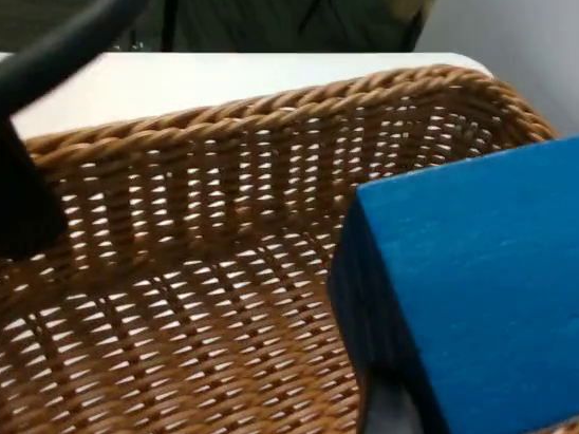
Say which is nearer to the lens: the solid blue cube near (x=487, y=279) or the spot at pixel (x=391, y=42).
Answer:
the solid blue cube near (x=487, y=279)
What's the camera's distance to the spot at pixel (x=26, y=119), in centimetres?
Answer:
48.2 centimetres
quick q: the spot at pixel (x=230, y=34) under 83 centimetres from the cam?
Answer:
no
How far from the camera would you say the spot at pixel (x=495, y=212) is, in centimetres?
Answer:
12.0 centimetres
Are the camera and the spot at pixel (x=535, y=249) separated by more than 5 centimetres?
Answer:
yes
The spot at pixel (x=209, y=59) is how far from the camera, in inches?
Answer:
22.9 inches
